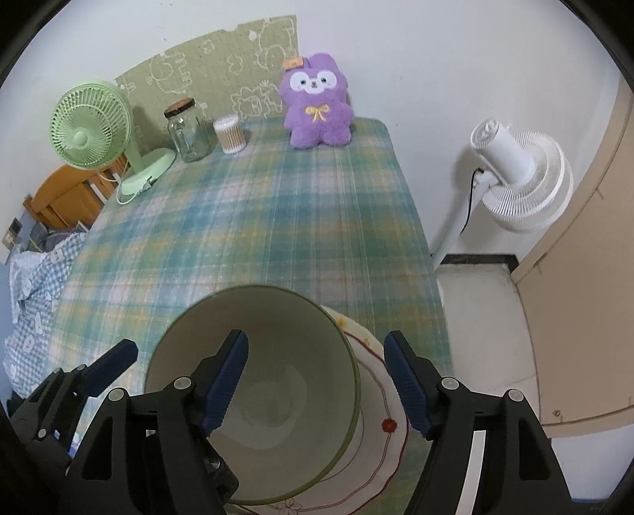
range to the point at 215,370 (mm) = 82
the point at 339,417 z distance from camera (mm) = 98
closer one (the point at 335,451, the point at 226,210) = point at 335,451
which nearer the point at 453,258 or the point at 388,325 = point at 388,325
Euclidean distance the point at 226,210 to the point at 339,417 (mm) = 344
